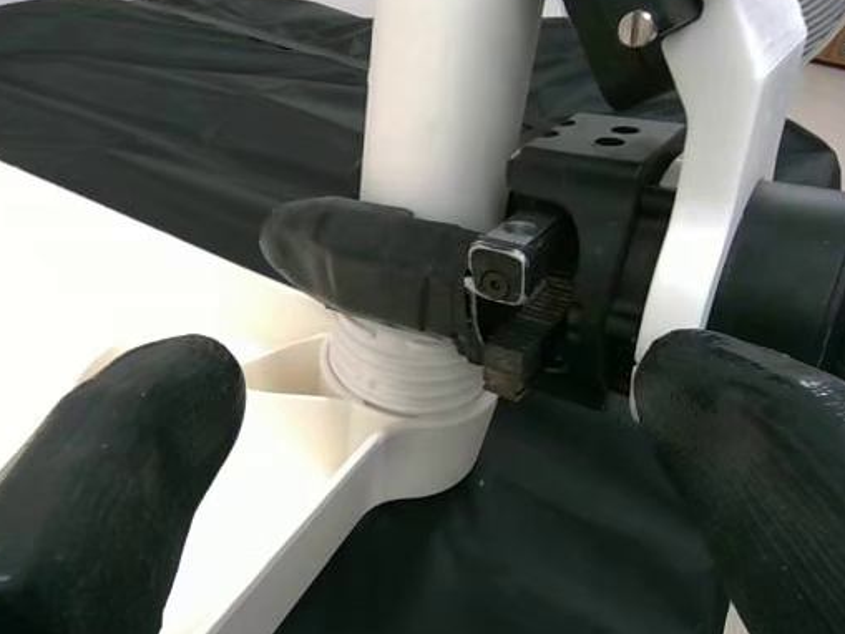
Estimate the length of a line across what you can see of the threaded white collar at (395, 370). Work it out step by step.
True span: about 4.1 cm
Edge pixels: (326, 352), (482, 393)
Span in pixels = sqrt((482 - 326)^2 + (393 - 352)^2) = 161 px
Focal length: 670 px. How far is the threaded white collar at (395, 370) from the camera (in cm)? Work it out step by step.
Distance from the camera = focal length * true span / span in pixels = 670 * 4.1 / 161 = 17.1 cm
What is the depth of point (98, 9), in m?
0.534
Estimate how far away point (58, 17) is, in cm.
50.4
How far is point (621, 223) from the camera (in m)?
0.116
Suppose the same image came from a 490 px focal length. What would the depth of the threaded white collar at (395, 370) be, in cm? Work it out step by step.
Distance from the camera = focal length * true span / span in pixels = 490 * 4.1 / 161 = 12.5 cm
